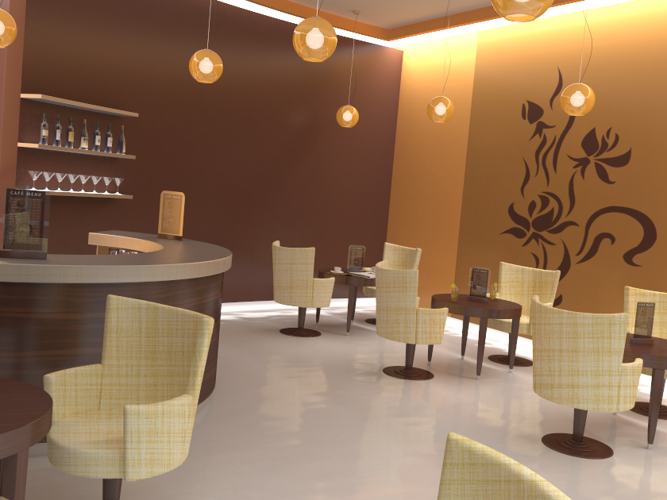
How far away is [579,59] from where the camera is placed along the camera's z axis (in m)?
7.82

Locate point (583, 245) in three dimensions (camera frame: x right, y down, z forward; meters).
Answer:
(2.74, -0.05, 7.73)

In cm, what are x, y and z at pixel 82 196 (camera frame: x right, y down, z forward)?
(-258, -55, 721)

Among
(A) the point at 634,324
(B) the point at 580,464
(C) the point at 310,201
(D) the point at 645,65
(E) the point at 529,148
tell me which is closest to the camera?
(B) the point at 580,464

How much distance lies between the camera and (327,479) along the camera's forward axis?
4021mm

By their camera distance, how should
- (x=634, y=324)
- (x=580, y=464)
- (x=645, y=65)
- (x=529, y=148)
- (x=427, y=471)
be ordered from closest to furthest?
1. (x=427, y=471)
2. (x=580, y=464)
3. (x=634, y=324)
4. (x=645, y=65)
5. (x=529, y=148)

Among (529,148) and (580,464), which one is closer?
(580,464)

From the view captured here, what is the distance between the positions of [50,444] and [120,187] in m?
4.94

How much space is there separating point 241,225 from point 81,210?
231 centimetres

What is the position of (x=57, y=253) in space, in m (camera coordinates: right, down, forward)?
(-2.75, 0.03, 7.02)

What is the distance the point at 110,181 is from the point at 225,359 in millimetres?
2301

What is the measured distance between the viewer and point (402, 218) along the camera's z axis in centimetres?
1030

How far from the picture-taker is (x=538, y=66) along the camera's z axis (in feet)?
27.2

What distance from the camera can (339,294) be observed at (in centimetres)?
1021

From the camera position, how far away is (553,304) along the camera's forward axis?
7336 mm

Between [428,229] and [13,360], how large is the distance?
266 inches

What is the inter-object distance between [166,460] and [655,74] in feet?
20.5

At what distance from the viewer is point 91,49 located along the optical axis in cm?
709

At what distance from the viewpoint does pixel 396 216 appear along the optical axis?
10407 millimetres

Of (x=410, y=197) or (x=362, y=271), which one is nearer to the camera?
(x=362, y=271)

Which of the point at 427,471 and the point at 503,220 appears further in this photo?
the point at 503,220

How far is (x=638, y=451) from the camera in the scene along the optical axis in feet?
16.3

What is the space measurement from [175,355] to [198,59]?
3.40 metres
